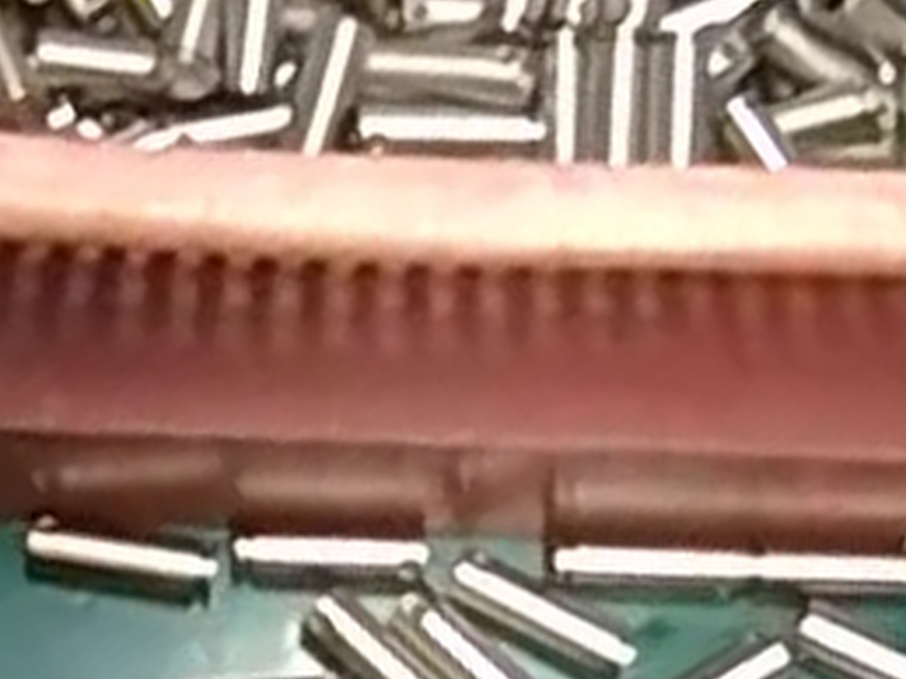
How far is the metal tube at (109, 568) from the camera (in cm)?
28.0
